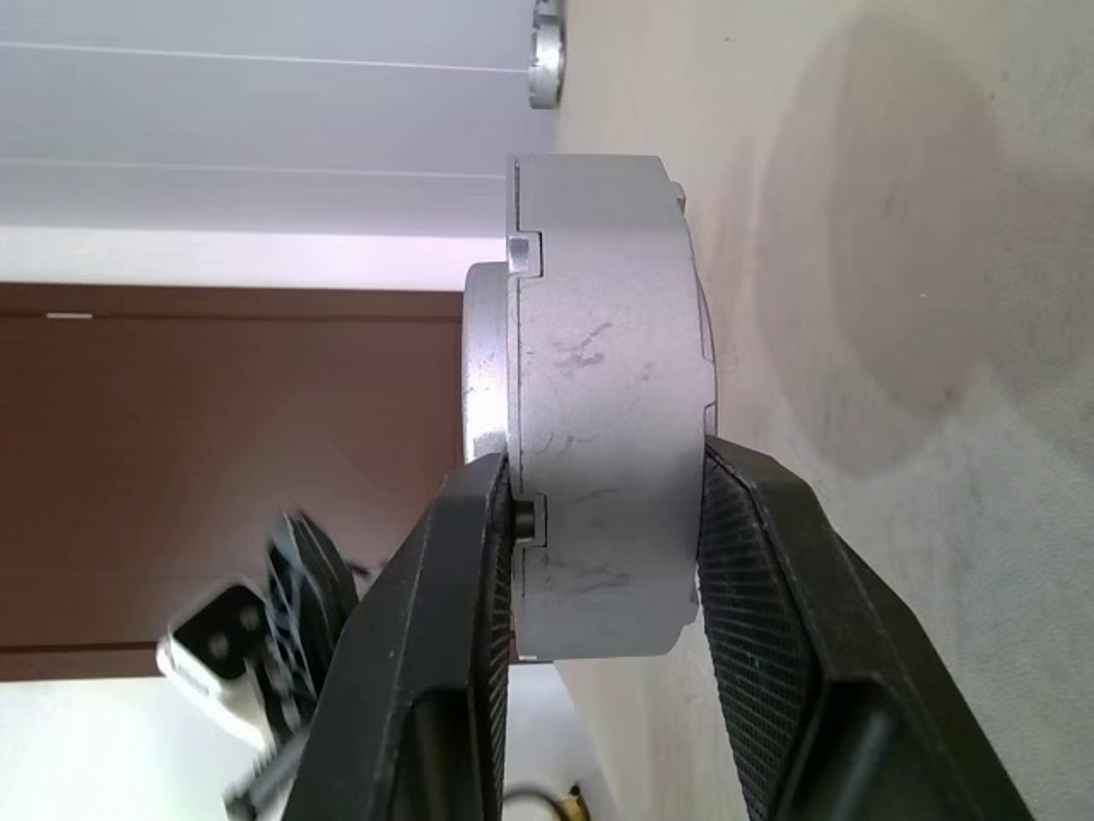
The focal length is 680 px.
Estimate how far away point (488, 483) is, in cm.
8.3
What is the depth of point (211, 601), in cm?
30.7
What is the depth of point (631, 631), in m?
0.10
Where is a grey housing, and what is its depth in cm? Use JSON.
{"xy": [590, 385], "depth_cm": 8.9}
